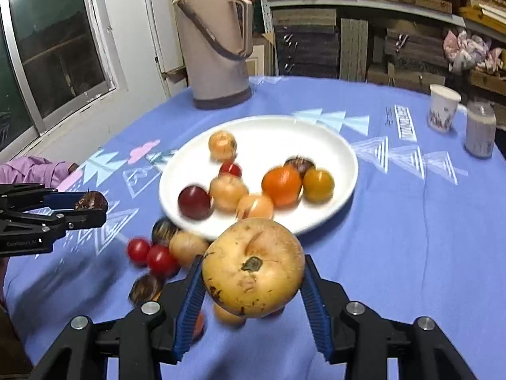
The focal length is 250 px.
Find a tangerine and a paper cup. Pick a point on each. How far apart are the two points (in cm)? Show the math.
Tangerine: at (281, 183), depth ~ 26.1 cm
Paper cup: at (446, 100), depth ~ 33.4 cm
Offset in the image plane ~ 38.6 cm
Depth offset = 33.4 - 26.1 = 7.3 cm
Straight-line distance = sqrt(offset in the image plane**2 + depth offset**2) = sqrt(38.6**2 + 7.3**2) = 39.3 cm
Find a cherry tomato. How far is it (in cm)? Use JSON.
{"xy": [161, 261], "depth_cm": 22.7}
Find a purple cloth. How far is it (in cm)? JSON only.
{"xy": [43, 172], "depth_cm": 68.6}
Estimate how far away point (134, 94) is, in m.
1.343
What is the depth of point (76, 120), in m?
1.073
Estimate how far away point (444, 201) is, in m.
0.254
